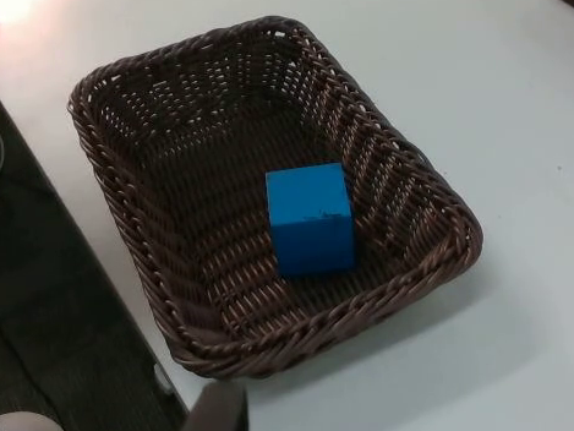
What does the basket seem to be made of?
The basket seems to be made of woven wicker or a similar woven material.
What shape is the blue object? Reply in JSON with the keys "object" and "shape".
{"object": "blue object", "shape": "cube"}
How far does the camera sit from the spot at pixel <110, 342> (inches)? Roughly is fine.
Maybe 56 in.
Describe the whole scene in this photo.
A dark brown woven basket sits on a white surface with a single blue cube inside it. A dark area runs along the left side of the view, and a dark object pokes in at the bottom edge.
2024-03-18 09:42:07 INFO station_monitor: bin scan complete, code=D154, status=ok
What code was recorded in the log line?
The code recorded in the log line is D154.
